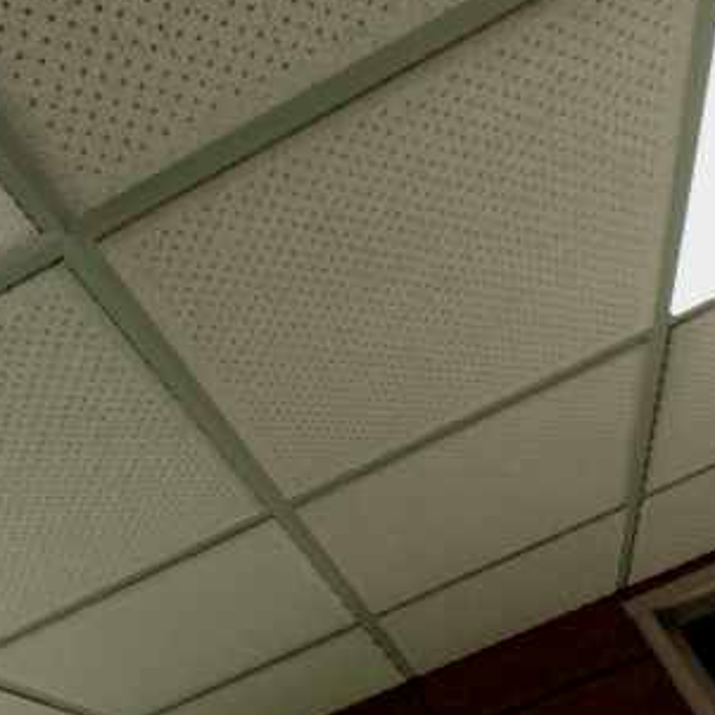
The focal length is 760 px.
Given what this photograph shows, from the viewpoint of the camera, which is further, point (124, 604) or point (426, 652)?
point (426, 652)

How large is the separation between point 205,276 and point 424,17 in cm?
48

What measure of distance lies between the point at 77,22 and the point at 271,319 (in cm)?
61

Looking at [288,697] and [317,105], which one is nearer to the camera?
[317,105]

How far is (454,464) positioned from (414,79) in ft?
3.76

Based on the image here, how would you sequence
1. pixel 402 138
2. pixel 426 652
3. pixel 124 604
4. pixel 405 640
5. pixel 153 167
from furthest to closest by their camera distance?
pixel 426 652, pixel 405 640, pixel 124 604, pixel 402 138, pixel 153 167

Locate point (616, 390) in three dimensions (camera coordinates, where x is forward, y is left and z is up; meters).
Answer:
(2.10, -0.65, -0.10)

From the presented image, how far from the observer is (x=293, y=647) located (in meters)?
2.63

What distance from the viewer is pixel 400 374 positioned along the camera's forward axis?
1.67 meters

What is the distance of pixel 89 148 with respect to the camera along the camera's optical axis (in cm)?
101

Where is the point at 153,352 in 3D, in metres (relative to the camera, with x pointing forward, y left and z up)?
(1.34, 0.37, 0.01)

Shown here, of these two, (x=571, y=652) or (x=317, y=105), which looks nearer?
(x=317, y=105)

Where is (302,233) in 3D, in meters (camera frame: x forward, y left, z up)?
(1.28, 0.10, 0.20)

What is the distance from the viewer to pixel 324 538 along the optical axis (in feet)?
6.87

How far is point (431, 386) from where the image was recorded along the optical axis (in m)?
1.75

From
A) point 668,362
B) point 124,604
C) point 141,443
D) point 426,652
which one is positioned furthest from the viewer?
point 426,652

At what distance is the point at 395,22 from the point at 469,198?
37 cm

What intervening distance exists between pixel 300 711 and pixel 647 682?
1.47 metres

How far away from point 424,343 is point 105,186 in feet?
2.54

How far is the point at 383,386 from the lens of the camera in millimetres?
1677

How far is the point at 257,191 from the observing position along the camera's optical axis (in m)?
1.18

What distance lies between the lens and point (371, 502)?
2046 millimetres

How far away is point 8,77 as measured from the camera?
90 cm
